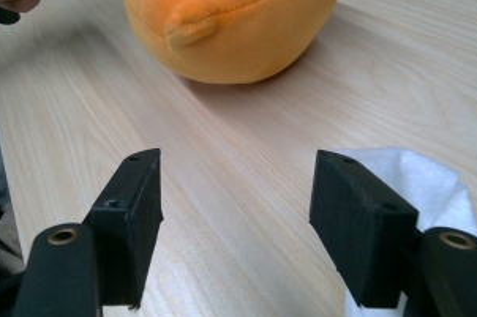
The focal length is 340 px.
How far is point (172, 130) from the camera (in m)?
0.237
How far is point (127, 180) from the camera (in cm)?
8.3
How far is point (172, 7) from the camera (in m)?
0.180
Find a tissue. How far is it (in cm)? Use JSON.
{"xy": [422, 186], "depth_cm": 14.4}
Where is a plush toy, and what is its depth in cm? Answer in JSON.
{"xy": [240, 11], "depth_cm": 17.6}
